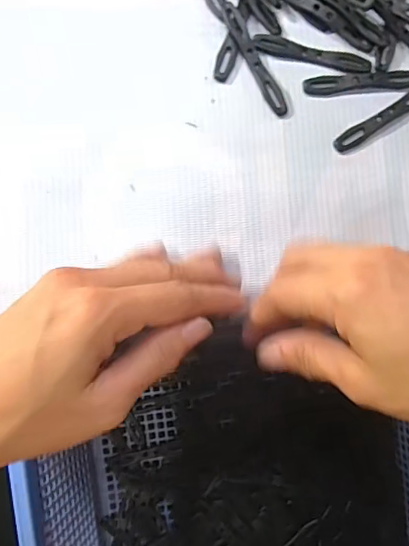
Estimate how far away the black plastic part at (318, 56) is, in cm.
29.1
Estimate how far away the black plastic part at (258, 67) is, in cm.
28.7
